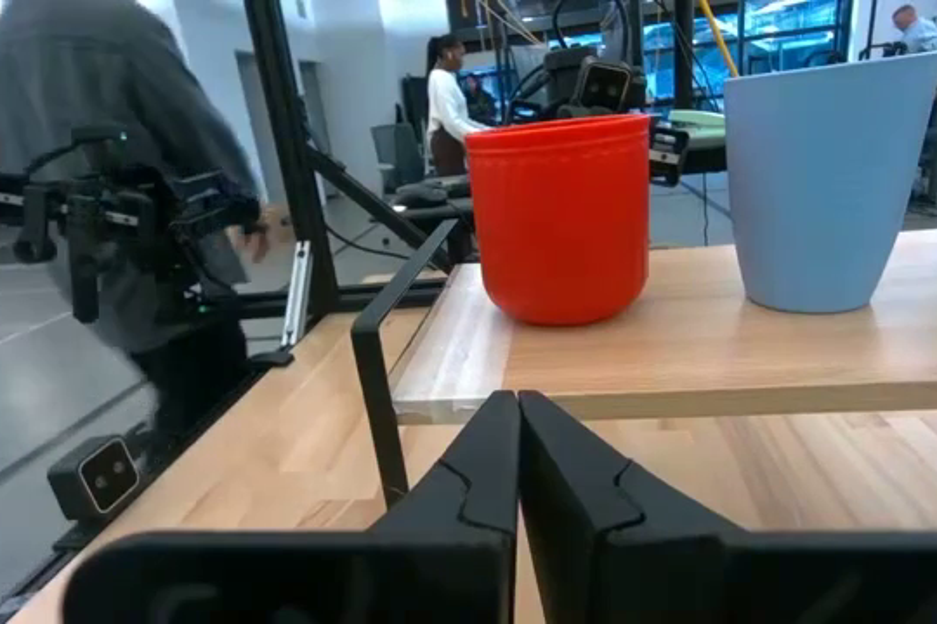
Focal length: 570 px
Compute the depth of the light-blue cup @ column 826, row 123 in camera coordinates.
The light-blue cup sits 20.9 centimetres from the camera.
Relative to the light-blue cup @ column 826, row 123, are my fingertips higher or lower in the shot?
In the shot, the fingertips appear lower than the light-blue cup @ column 826, row 123.
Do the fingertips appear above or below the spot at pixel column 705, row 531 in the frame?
In the frame, the fingertips are above the spot at pixel column 705, row 531.
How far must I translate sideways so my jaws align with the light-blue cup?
The TCP must translate sideways to align with the light-blue cup, by 12.3 centimetres right.
